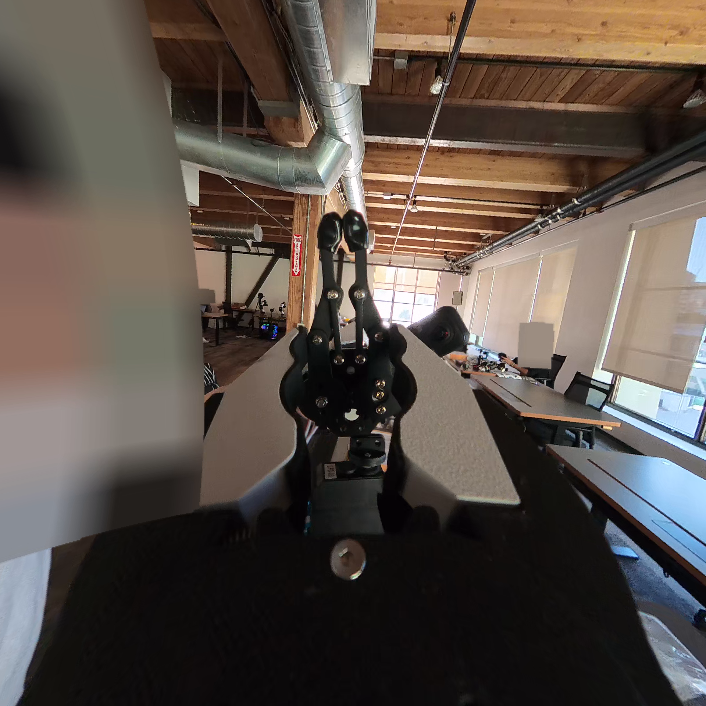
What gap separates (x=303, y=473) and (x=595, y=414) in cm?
309.8

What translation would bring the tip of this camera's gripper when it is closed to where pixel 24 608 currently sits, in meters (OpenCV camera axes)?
(-0.277, 0.230, 0.098)

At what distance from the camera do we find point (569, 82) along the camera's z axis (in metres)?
2.523

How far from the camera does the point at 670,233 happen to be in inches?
136.38

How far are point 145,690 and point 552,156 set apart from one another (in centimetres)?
517.2

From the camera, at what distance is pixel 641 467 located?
1.769m

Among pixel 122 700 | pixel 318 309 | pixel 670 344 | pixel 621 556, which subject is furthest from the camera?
pixel 670 344

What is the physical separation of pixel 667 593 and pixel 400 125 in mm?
4019

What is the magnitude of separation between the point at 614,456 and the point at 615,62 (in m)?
2.933

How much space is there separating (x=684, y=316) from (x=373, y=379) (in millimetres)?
4784

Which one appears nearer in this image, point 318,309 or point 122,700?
point 122,700

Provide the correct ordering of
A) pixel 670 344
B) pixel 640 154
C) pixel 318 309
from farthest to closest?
pixel 670 344 > pixel 640 154 > pixel 318 309

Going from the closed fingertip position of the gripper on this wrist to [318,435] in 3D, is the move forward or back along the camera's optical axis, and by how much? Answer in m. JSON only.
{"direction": "forward", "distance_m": 0.109}

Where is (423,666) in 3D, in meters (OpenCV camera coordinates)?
(0.009, 0.042, 0.040)

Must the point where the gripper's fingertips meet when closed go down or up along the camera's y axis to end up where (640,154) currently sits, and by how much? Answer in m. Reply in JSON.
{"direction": "up", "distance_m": 1.880}

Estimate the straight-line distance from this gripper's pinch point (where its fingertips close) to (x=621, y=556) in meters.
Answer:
2.837

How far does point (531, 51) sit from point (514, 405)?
2423mm

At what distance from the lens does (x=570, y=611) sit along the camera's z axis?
0.149 ft

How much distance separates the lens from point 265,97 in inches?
85.08

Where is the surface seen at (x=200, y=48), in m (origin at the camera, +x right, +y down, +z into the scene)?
(-1.273, -2.548, 2.480)

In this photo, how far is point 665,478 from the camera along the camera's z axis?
1.659m

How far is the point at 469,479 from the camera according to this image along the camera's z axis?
6.7cm

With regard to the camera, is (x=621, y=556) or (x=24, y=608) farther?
(x=621, y=556)

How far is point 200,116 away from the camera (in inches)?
117.23

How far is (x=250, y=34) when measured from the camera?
64.61 inches

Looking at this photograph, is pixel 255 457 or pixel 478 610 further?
pixel 255 457

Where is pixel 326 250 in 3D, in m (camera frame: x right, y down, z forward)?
(-0.012, -0.045, 0.131)
